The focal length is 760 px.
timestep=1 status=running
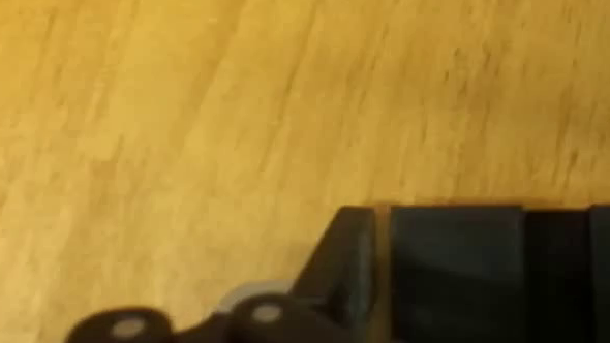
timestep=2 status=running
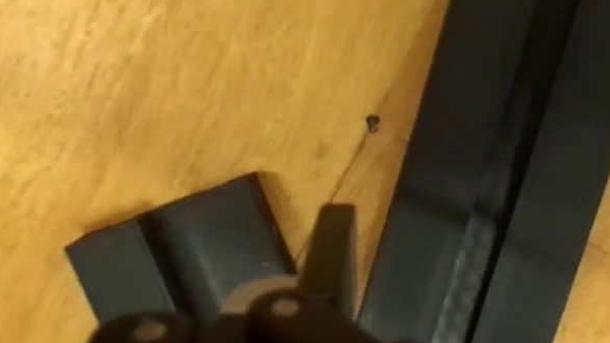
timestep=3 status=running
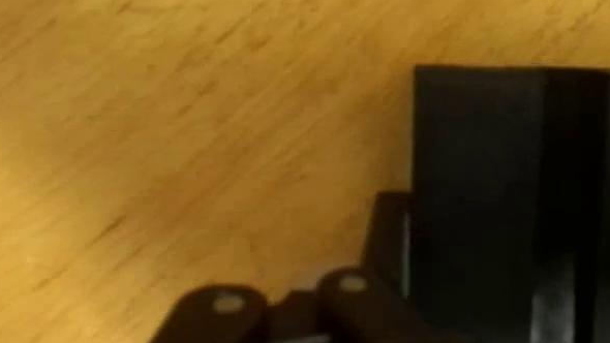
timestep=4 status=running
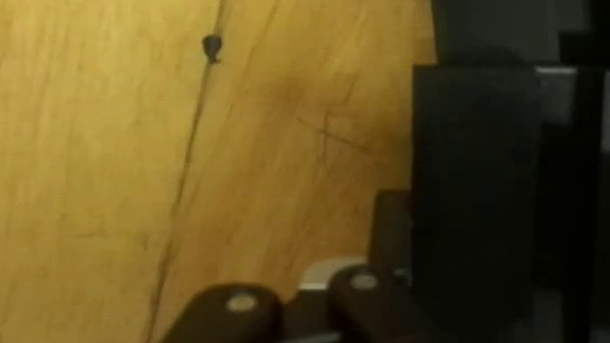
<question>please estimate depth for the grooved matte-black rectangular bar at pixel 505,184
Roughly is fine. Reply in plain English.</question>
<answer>Its depth is about 141 mm.</answer>
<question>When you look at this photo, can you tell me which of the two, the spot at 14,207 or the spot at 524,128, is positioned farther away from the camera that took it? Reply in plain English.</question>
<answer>Farther: the spot at 14,207</answer>
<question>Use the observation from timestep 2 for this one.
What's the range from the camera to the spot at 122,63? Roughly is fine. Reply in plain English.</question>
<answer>It's about 258 mm away.</answer>
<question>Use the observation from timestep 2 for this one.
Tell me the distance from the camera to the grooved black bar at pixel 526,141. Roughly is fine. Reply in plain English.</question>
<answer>Estimated at 234 mm.</answer>
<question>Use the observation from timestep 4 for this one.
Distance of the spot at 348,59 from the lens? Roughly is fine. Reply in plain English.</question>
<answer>Around 174 mm.</answer>
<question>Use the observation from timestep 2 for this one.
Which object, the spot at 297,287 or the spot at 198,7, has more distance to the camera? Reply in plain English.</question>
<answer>I think the spot at 198,7.</answer>
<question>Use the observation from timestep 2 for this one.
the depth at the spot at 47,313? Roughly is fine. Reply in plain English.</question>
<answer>The depth is 281 mm.</answer>
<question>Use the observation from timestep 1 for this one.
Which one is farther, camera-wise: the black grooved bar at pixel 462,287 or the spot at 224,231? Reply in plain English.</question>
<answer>The spot at 224,231.</answer>
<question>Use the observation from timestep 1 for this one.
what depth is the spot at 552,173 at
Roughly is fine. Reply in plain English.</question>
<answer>152 mm, roughly.</answer>
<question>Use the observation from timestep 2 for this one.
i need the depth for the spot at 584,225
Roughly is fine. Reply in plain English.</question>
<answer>Roughly 233 mm from the viewpoint.</answer>
